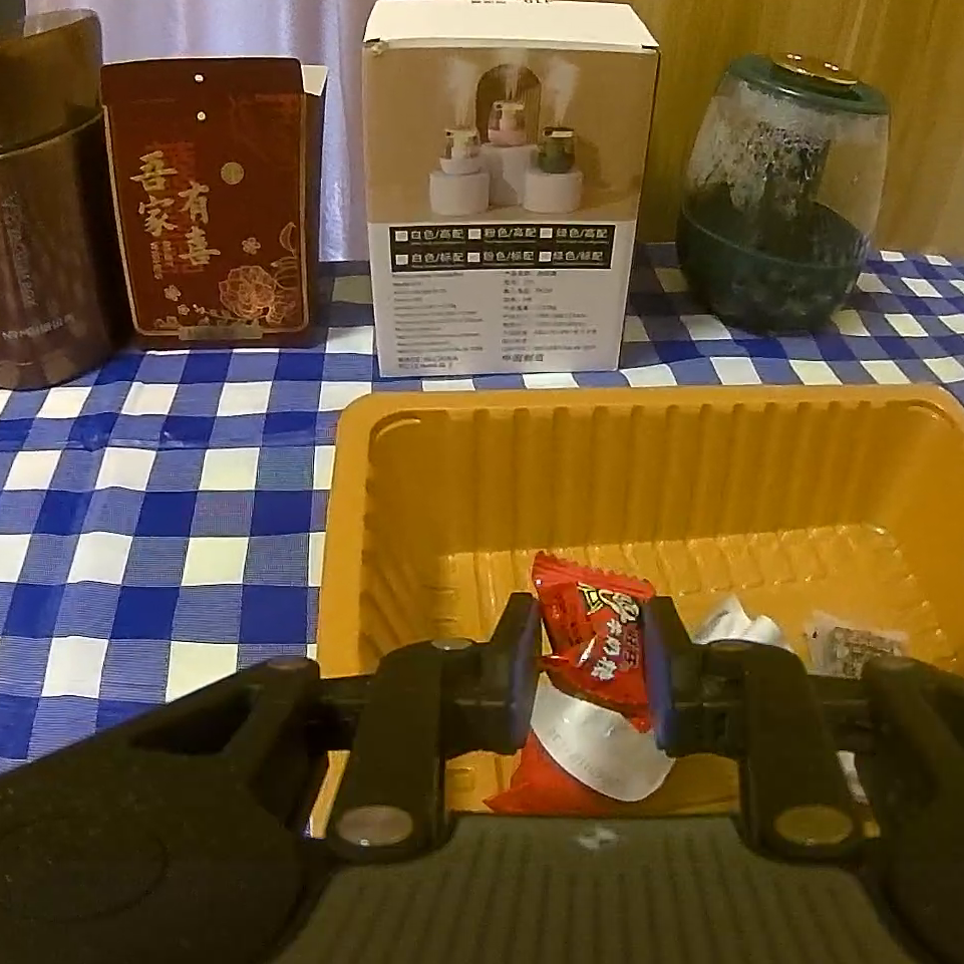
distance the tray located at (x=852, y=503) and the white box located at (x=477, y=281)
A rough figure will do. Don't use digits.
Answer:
Twenty-one centimetres
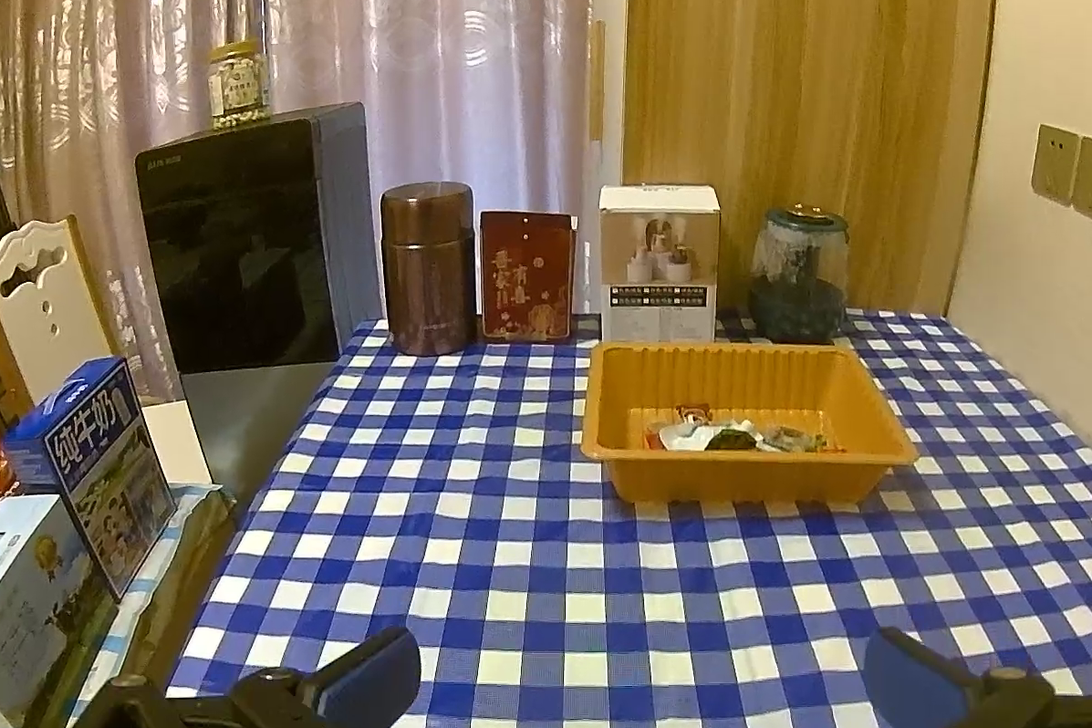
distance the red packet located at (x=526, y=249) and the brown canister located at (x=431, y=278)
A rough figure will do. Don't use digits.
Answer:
Twelve centimetres
